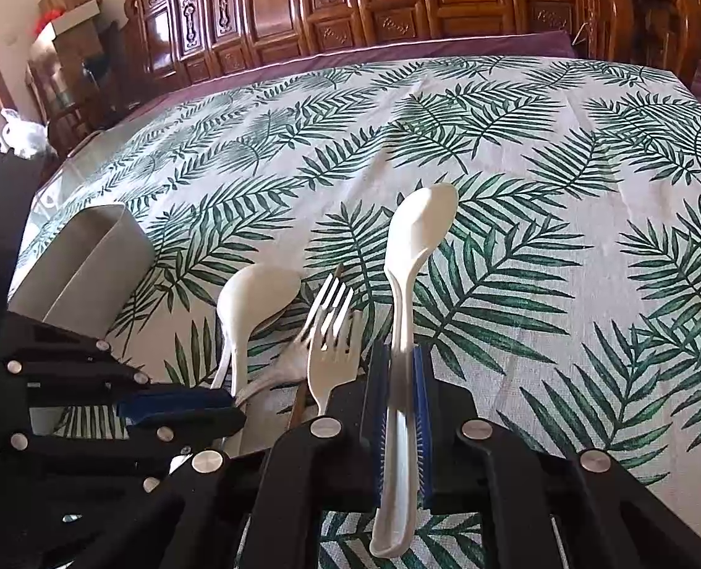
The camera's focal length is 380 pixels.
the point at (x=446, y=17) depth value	910 millimetres
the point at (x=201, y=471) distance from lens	68 millimetres
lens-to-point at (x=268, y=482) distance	66 millimetres
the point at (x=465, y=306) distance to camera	194 millimetres
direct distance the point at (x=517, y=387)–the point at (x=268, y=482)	129 millimetres
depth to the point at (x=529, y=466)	65 millimetres
